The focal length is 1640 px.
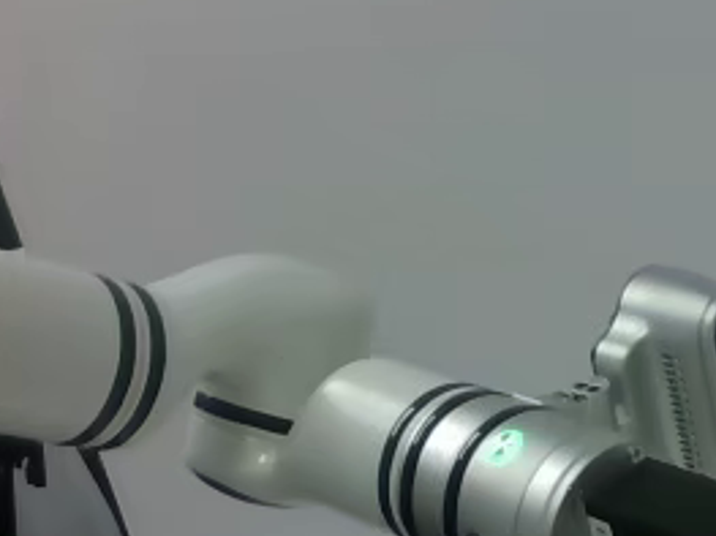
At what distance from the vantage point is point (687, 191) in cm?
86.7

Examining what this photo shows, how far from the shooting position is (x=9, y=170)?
2.799 feet

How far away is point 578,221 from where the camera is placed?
866mm

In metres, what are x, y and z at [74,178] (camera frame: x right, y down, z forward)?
(-0.139, -0.044, 0.856)

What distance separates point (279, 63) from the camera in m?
0.862

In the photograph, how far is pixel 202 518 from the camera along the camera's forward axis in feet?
2.755

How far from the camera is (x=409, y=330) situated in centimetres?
86.4

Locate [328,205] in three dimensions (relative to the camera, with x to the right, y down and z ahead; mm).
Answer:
(-15, -32, 863)

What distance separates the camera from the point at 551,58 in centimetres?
86.7

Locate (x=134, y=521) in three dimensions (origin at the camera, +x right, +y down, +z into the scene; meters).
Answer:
(-0.111, 0.126, 0.835)

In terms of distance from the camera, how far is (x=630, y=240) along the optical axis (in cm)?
86.7

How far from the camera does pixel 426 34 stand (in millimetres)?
865
